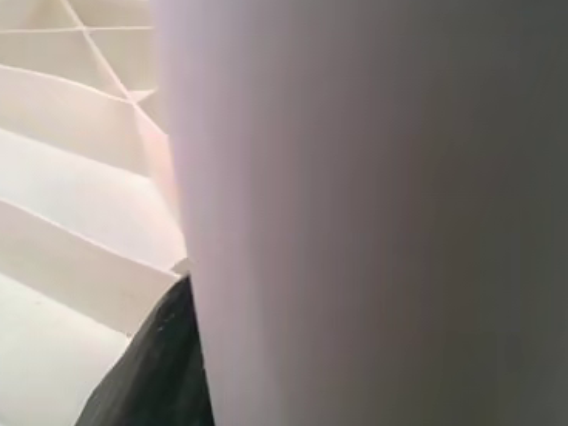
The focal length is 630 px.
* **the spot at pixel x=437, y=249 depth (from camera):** 2.1 in.
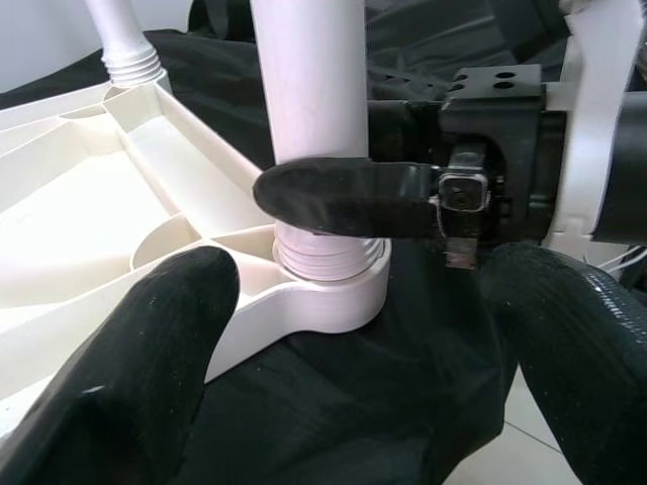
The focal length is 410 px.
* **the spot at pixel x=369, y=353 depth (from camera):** 7.2 in.
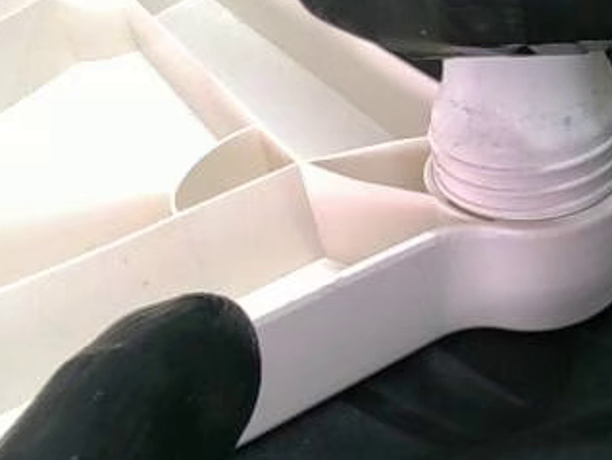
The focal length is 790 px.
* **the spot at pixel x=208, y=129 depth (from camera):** 11.0 in.
